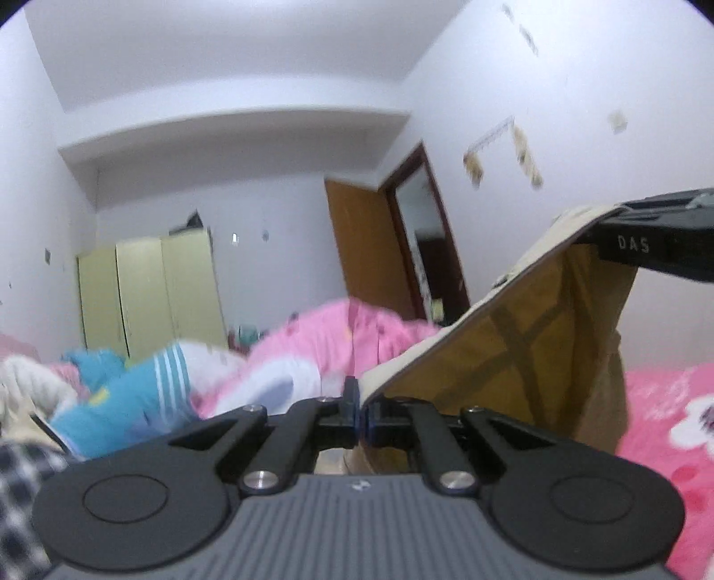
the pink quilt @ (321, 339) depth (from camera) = 2.9 ft
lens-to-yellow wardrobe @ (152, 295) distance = 6.7 ft
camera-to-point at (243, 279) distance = 8.8 ft
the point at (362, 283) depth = 9.1 ft
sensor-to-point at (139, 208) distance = 7.9 ft
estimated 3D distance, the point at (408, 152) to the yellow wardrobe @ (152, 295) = 7.7 ft
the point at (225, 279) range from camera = 8.7 ft
